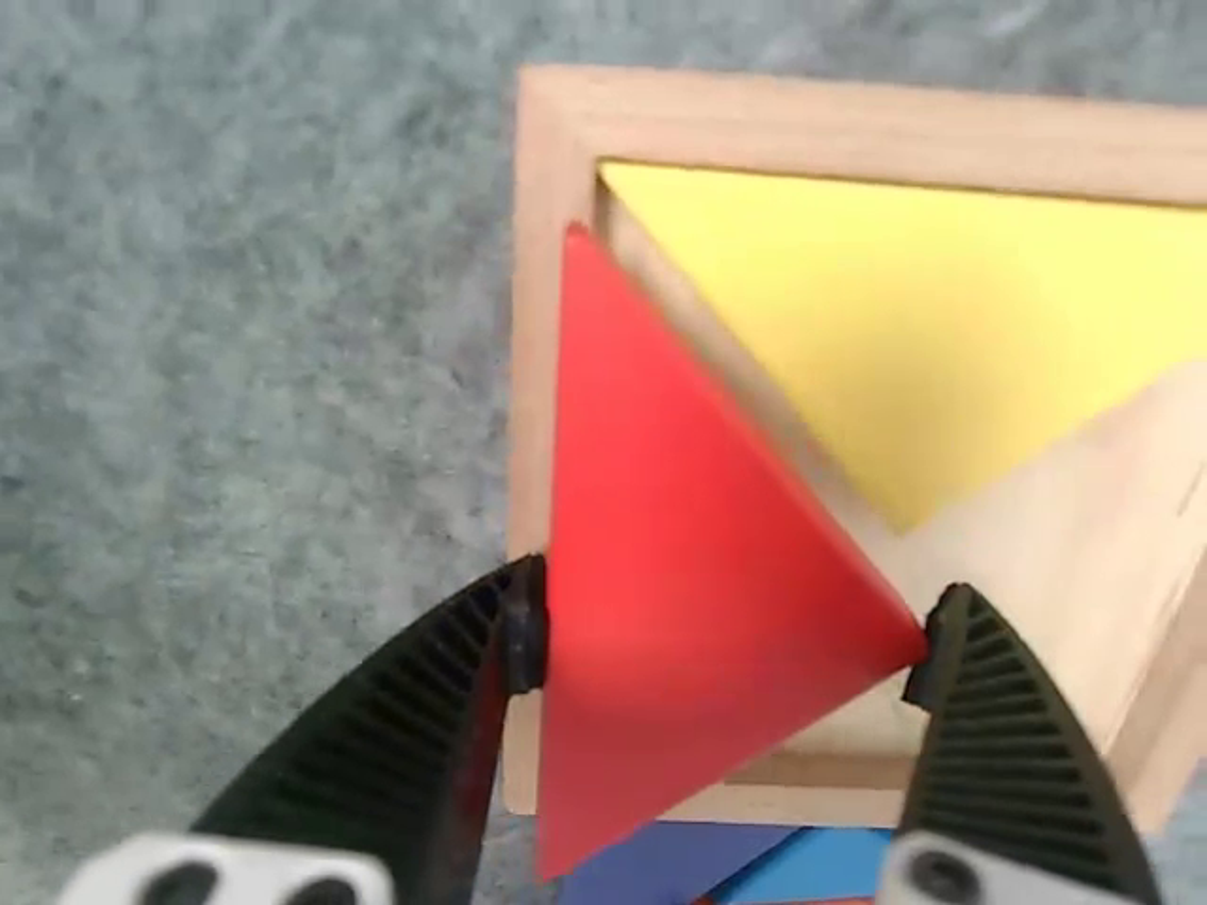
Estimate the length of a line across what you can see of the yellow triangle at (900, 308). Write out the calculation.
Actual span ≈ 4.8 cm
Edge pixels: (884, 516), (910, 187)
Span in pixels = sqrt((910 - 884)^2 + (516 - 187)^2) = 330 px
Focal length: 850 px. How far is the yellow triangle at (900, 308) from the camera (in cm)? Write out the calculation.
Distance = focal length * actual span / span in pixels = 850 * 4.8 / 330 = 12.4 cm
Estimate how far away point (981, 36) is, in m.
0.10
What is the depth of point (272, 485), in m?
0.13
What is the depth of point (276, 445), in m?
0.13
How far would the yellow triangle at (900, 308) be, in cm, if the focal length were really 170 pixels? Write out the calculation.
Distance = focal length * actual span / span in pixels = 170 * 4.8 / 330 = 2.5 cm
